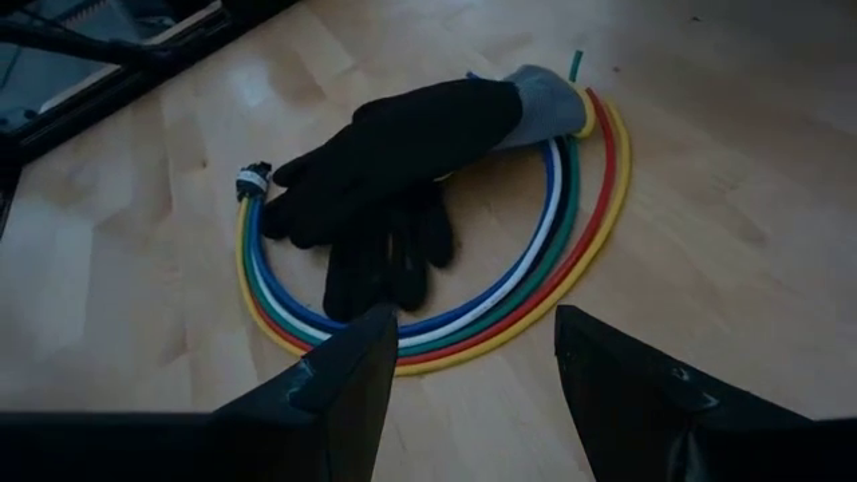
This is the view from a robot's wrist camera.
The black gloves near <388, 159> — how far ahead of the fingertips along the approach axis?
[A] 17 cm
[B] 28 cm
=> [A]
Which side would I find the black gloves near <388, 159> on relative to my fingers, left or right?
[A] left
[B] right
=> [A]
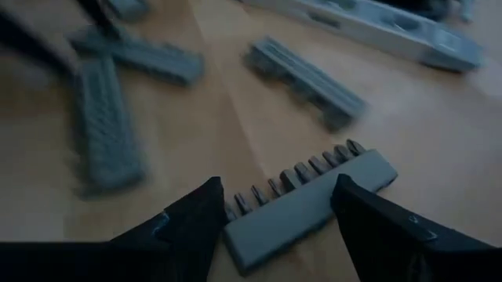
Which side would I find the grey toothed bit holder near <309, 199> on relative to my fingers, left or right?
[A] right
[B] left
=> [A]
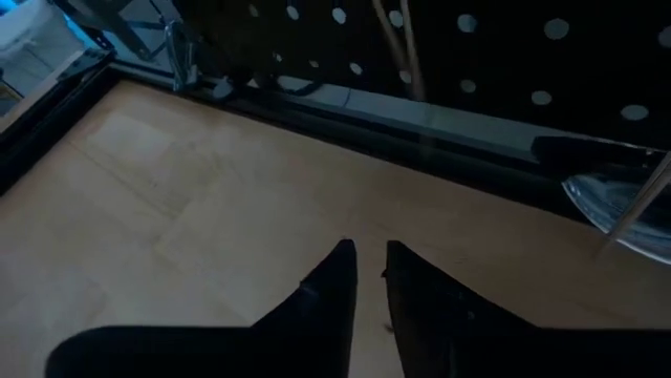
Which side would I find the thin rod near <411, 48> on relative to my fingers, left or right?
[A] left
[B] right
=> [B]
